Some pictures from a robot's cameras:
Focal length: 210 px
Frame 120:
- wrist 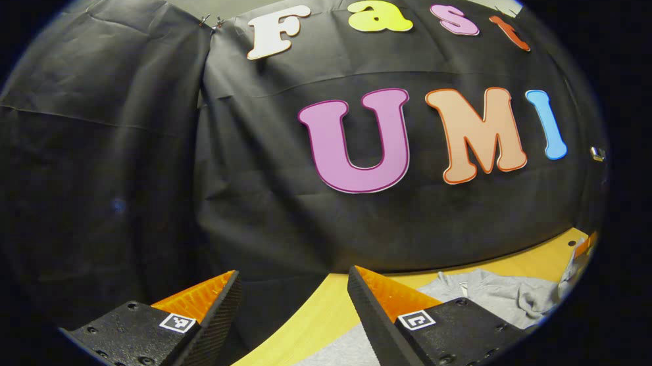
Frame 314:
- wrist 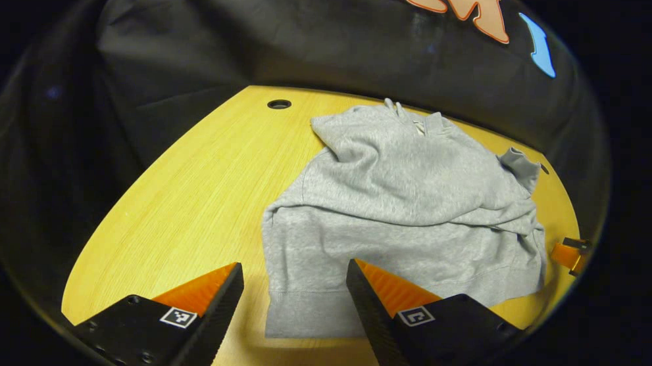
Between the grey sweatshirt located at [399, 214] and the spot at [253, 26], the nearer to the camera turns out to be the grey sweatshirt located at [399, 214].
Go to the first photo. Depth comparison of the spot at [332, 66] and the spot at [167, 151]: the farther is the spot at [332, 66].
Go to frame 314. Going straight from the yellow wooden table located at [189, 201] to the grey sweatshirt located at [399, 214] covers 24.7 cm.
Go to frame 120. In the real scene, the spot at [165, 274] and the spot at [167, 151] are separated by 40.0 cm, point to point.
